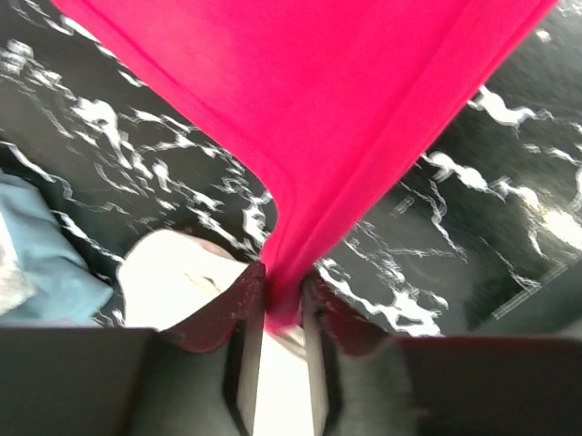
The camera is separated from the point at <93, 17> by 224 mm.
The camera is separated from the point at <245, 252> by 263 mm.
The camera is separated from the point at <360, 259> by 227 mm.
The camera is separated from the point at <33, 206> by 324 mm.
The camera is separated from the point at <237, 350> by 60 mm.
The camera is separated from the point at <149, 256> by 293 mm.
